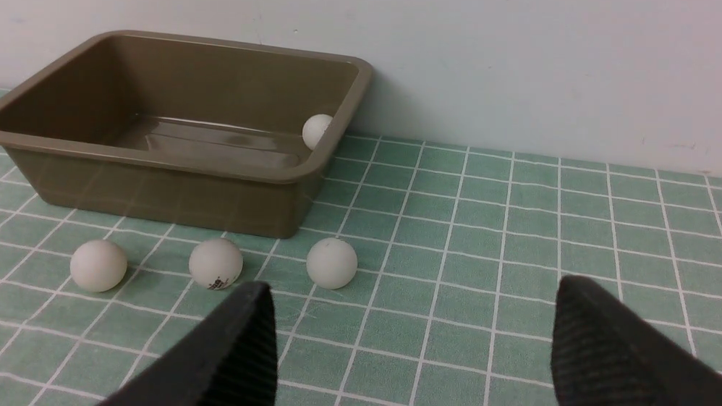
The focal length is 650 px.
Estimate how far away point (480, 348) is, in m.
0.478
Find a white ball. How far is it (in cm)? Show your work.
Position in the image: (333, 256)
Endpoints: (332, 238), (332, 289)
Apparent size = 289 - 238 = 51 px
Actual size ~ 3.9 cm
Distance from the camera = focal length * actual size / apparent size = 650 * 3.9 / 51 = 49.7 cm
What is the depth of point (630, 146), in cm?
67.4
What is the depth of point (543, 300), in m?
0.520
